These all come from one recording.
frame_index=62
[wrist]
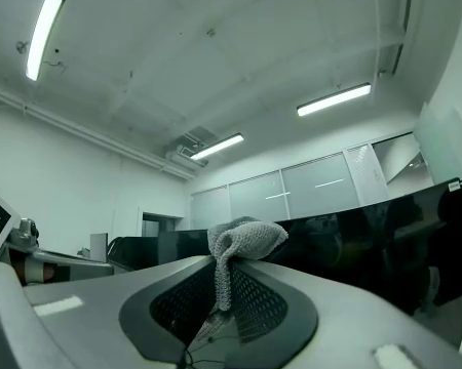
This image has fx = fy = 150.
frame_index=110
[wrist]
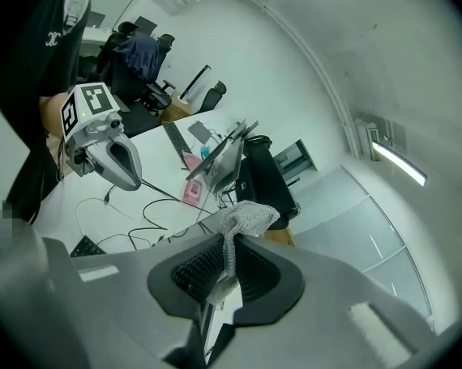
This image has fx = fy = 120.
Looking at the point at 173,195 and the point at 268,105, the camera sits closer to the point at 173,195.
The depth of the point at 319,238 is 201cm.
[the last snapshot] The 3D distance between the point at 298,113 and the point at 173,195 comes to 291cm.
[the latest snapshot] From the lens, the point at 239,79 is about 199cm away.
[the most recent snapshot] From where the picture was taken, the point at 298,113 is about 224cm away.
